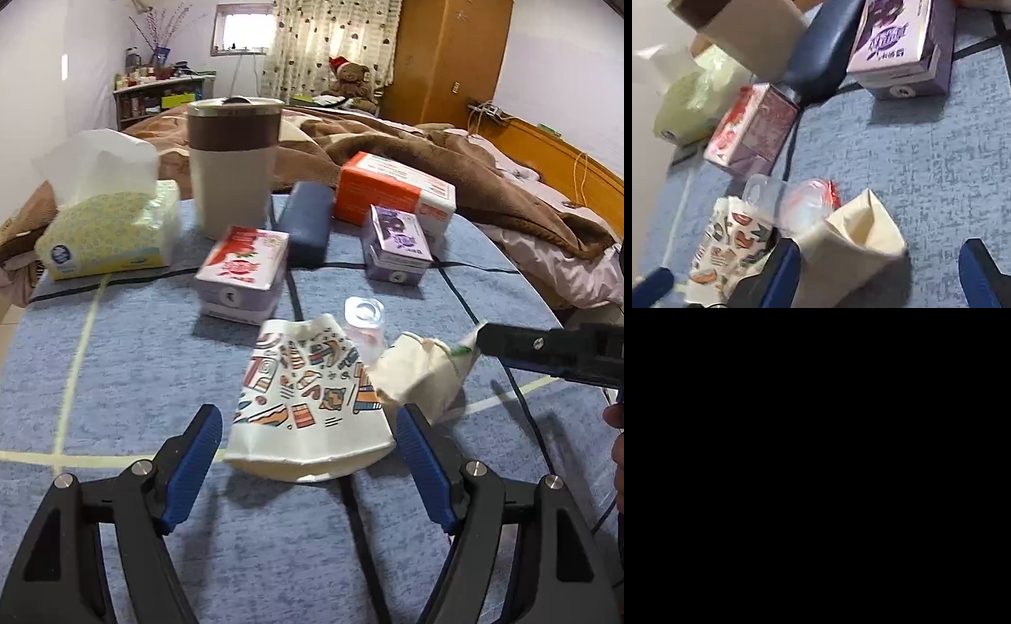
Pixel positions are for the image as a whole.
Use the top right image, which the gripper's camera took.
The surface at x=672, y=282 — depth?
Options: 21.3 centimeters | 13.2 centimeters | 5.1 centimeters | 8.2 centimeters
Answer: 21.3 centimeters
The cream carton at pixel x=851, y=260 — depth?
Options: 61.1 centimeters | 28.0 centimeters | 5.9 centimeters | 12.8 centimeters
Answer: 12.8 centimeters
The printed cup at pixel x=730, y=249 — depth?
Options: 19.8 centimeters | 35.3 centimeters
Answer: 19.8 centimeters
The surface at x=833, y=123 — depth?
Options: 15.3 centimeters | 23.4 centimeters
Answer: 23.4 centimeters
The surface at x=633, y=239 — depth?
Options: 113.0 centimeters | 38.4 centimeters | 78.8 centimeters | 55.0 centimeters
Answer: 113.0 centimeters
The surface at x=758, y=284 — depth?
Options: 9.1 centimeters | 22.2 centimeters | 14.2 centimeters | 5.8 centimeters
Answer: 9.1 centimeters
